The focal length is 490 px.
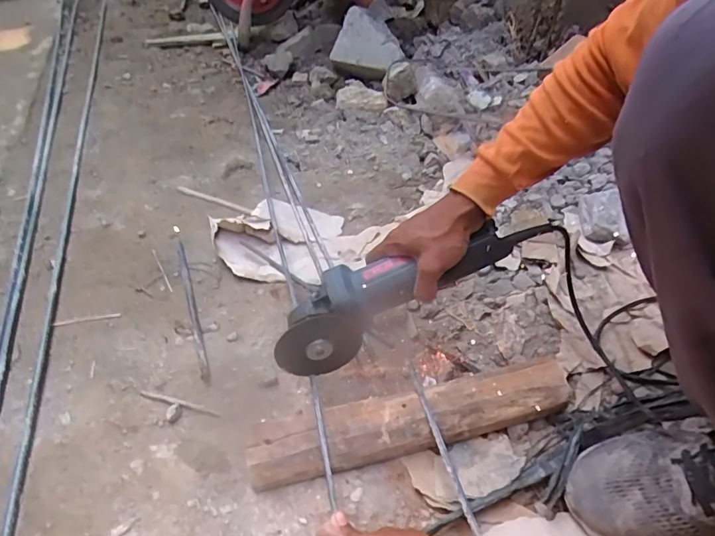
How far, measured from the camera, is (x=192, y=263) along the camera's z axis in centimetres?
79.3

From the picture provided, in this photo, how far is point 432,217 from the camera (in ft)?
1.704

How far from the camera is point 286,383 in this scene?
613 mm

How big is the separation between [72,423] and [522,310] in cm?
60.7

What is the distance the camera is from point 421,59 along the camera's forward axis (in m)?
1.191

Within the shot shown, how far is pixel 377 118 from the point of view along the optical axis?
1.113 meters

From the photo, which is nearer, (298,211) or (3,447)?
(3,447)

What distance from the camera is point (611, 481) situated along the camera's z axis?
0.453 metres

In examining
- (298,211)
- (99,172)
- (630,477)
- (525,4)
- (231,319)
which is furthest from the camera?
(525,4)

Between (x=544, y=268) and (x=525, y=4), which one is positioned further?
(x=525, y=4)

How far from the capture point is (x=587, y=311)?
0.664 m

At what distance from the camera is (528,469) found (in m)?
0.511

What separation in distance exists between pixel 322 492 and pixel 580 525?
25.6cm

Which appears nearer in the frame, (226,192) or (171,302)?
(171,302)

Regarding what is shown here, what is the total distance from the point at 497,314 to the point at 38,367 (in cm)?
64.6

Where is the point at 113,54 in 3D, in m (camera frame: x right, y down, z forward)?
(-0.837, -0.730, 1.664)

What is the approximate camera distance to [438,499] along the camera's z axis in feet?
1.659

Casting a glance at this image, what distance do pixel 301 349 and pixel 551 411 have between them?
0.967 ft

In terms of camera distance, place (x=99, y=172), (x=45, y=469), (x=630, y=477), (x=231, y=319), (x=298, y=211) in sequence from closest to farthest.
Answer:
(x=630, y=477)
(x=45, y=469)
(x=231, y=319)
(x=298, y=211)
(x=99, y=172)

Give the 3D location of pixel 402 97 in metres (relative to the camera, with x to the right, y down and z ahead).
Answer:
(0.108, -0.404, 1.151)

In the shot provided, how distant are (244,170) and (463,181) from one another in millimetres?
601

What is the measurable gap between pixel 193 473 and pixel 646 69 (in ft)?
1.775

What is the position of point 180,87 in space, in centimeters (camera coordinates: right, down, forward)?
(-50.8, -51.9, 139.6)
